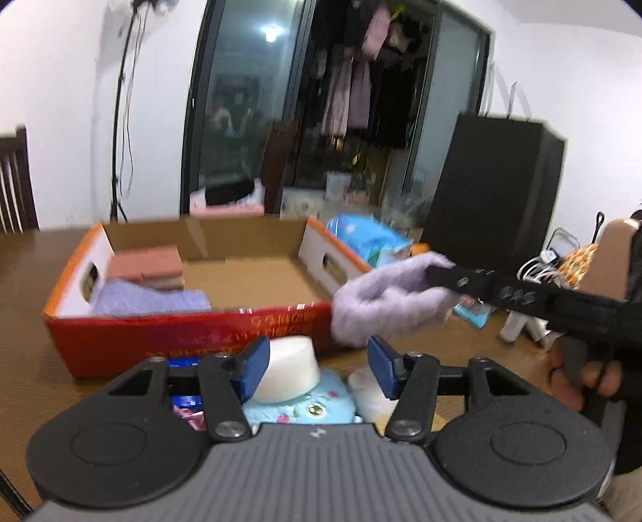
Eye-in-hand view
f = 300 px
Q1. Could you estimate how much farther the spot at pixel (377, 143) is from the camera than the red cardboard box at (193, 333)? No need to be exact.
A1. 2909 mm

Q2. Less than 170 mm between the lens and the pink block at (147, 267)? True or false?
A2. False

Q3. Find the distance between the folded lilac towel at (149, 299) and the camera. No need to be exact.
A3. 266 mm

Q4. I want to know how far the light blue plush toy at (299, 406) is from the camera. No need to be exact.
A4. 192 mm

